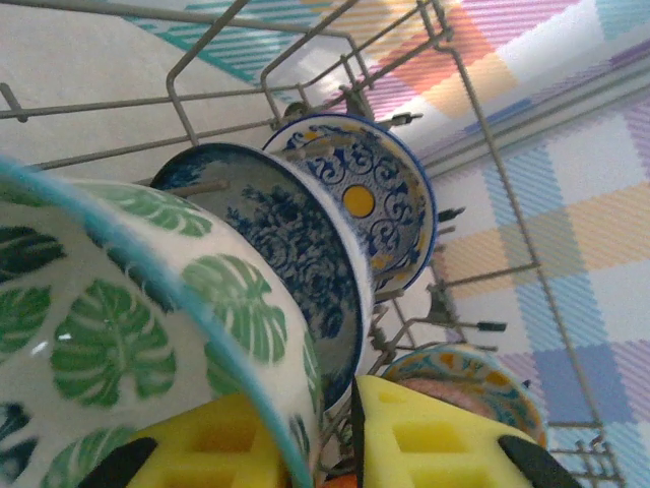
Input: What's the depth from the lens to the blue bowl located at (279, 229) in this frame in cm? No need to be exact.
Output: 20 centimeters.
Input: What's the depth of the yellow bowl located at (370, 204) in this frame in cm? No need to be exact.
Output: 28 centimeters.
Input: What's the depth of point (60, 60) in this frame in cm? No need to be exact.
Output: 24 centimeters.
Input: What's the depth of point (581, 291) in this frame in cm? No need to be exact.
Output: 49 centimeters.
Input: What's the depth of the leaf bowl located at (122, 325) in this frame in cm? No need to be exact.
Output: 13 centimeters.
